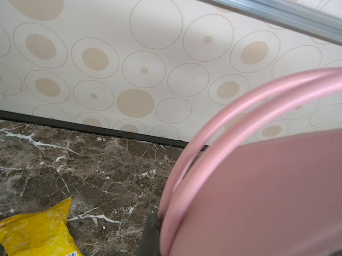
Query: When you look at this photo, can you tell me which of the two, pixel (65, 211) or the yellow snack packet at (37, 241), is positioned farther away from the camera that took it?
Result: Pixel (65, 211).
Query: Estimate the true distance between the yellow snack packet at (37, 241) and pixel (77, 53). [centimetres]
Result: Around 34.6 cm.
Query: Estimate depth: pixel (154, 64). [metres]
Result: About 0.454 m.
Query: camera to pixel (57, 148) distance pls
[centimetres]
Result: Roughly 51.4 cm.
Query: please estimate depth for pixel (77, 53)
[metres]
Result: The camera is 0.424 m from pixel (77, 53).
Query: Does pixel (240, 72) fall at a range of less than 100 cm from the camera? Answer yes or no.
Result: yes
